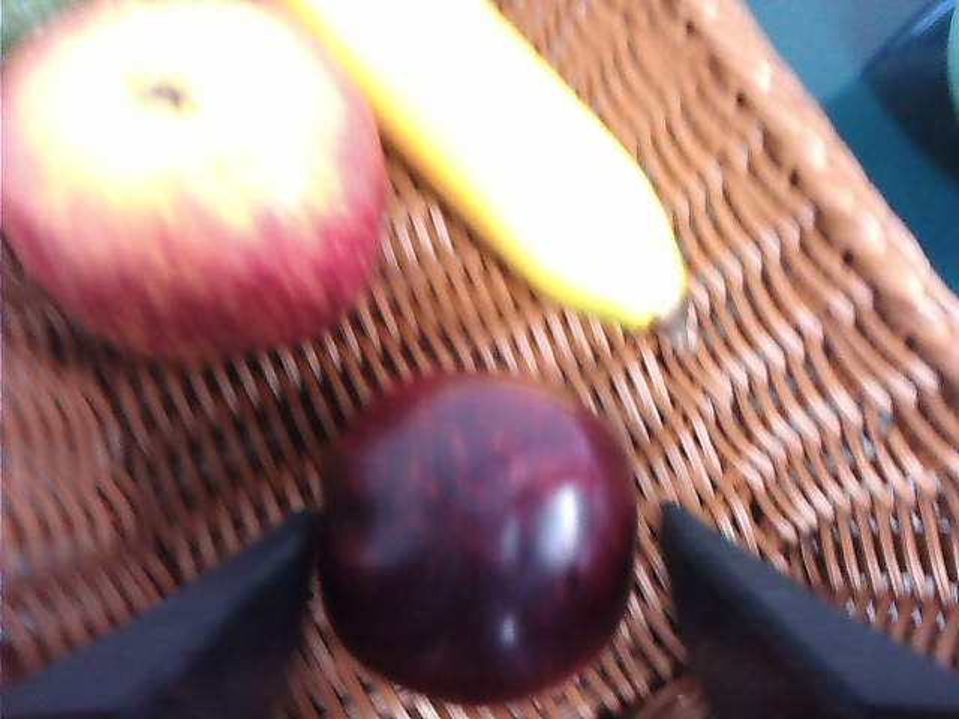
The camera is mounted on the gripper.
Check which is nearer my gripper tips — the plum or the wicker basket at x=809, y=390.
I'd say the plum.
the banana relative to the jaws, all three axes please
Travel 3 mm to the right, 59 mm up and 49 mm forward.
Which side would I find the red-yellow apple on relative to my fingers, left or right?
I'm going with left.
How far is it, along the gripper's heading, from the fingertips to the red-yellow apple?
Around 8 mm forward.
